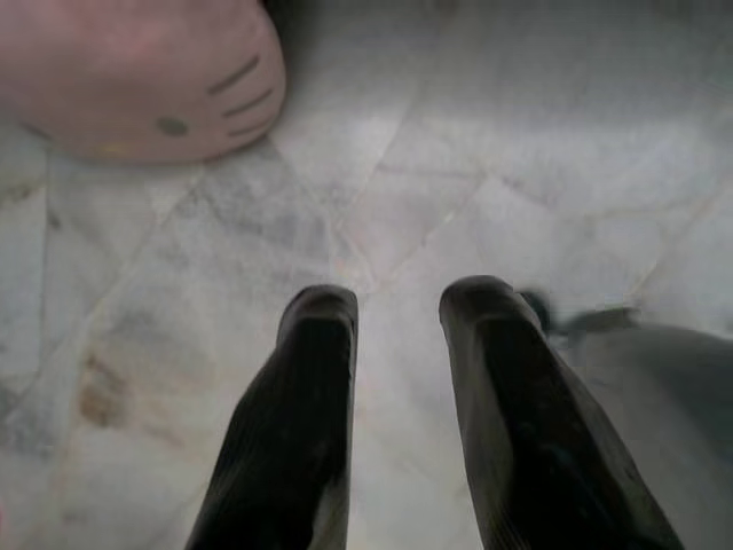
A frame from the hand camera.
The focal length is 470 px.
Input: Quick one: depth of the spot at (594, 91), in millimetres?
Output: It's roughly 600 mm from the lens.
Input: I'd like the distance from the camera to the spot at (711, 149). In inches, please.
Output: About 22.8 in from the camera.
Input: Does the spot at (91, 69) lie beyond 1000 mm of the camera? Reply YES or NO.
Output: NO
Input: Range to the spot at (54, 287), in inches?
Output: Its depth is about 29.2 in.
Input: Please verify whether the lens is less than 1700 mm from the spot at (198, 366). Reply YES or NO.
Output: YES
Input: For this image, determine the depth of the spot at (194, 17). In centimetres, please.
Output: I'd say 44.4 cm.
